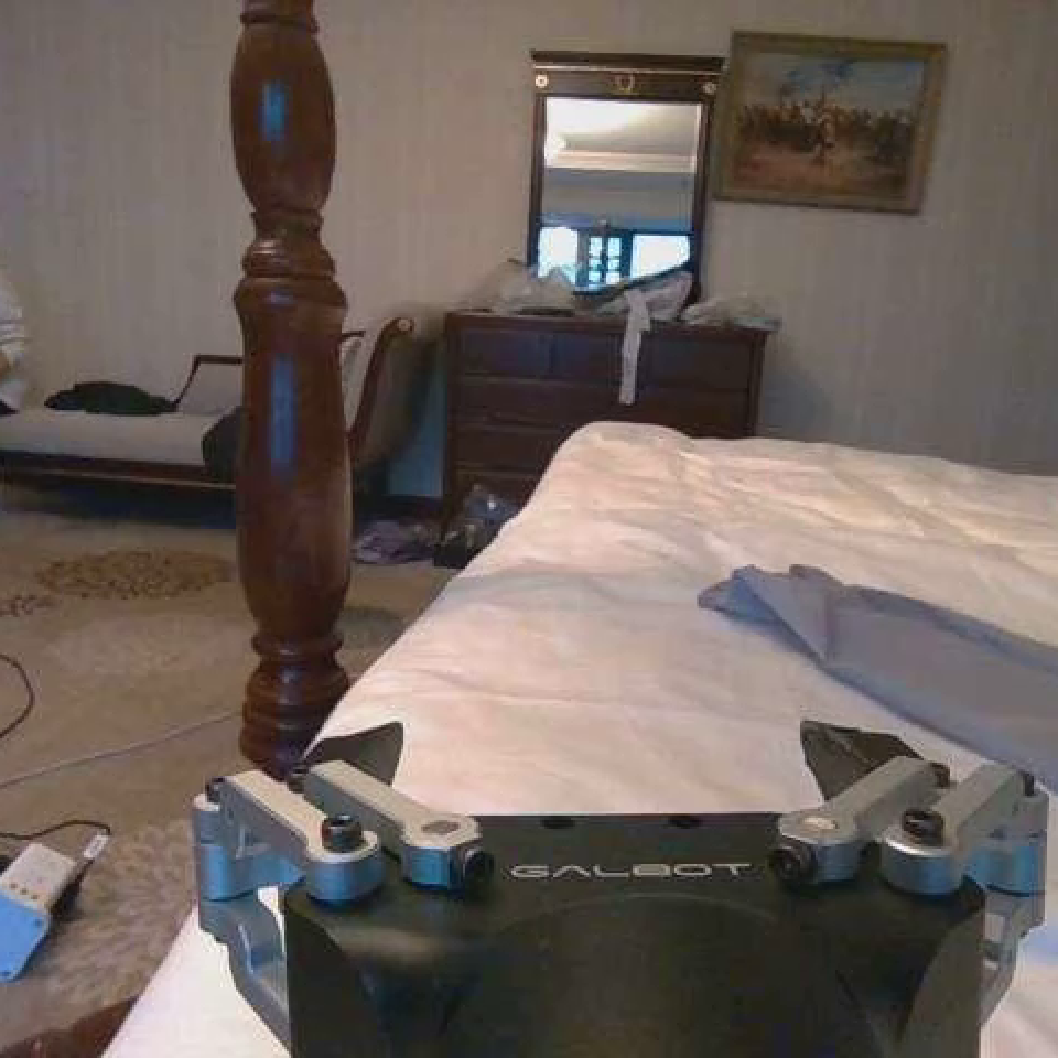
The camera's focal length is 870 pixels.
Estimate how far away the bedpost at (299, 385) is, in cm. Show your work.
Real size ≈ 7.5 cm
Edges: (246, 387), (341, 385)
Apparent size = √((341 - 246)² + (387 - 385)²) = 95 px
Depth = focal length · real size / apparent size = 870 · 7.5 / 95 = 68.7 cm
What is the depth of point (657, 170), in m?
3.43
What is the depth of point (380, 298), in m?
3.66
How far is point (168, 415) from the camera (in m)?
3.46
